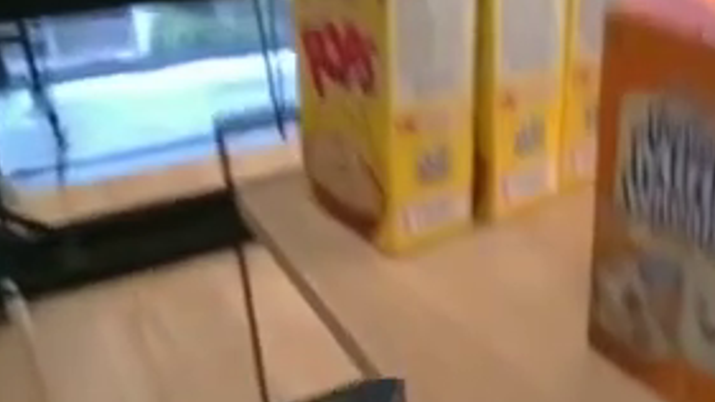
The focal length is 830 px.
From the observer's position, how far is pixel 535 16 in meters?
0.33

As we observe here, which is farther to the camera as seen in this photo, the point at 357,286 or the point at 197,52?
the point at 197,52

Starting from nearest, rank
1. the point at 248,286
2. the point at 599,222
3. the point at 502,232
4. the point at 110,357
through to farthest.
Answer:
the point at 599,222 < the point at 502,232 < the point at 110,357 < the point at 248,286

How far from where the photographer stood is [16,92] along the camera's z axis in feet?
11.25

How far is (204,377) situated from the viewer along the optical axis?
1.723 feet

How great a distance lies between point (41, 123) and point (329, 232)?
3026 mm

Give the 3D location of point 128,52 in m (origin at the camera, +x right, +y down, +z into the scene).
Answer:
(-0.886, -0.584, 3.584)

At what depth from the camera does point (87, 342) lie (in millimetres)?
569

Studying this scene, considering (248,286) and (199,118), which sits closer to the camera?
(248,286)

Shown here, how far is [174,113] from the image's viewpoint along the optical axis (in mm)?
3191

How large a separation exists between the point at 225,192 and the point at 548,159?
39.5 centimetres

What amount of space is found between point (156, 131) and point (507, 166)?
9.242 feet

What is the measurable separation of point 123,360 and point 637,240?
395mm

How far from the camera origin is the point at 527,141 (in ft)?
1.18

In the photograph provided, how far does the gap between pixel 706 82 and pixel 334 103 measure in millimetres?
179

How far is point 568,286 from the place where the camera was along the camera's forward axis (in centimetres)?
31.5

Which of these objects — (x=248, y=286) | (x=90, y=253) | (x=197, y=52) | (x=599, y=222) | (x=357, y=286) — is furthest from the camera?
(x=197, y=52)

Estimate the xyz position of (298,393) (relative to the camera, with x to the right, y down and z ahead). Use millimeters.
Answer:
(-33, 116, 504)

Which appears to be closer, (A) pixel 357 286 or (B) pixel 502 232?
(A) pixel 357 286

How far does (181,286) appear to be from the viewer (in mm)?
623

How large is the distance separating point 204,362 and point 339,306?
0.25 meters

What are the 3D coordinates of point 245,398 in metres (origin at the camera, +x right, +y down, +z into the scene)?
(-0.064, 0.118, 0.504)

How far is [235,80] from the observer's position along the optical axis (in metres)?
3.43
